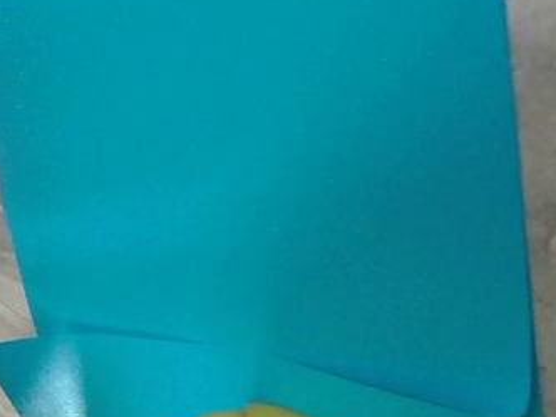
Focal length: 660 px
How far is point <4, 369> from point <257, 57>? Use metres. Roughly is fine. 0.11 m
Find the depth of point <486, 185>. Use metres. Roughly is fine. 0.06 m
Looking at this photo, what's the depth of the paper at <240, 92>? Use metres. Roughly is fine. 0.08 m
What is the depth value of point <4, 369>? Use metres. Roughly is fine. 0.15 m
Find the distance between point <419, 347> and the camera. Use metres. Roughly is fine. 0.07 m
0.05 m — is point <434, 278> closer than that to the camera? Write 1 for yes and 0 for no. 0
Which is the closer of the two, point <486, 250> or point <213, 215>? point <486, 250>
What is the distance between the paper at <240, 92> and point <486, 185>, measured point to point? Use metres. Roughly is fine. 0.03 m
